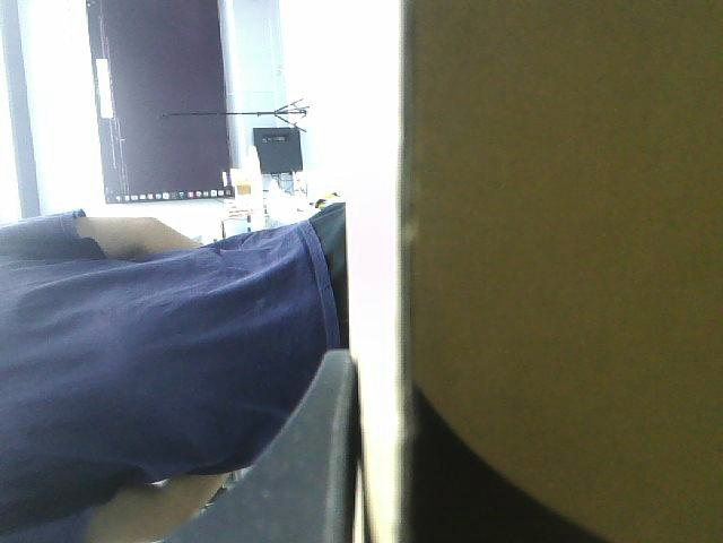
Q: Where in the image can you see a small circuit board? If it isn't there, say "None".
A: None
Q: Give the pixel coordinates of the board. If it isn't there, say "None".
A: <565, 226>
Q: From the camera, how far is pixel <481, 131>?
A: Approx. 3.1 inches
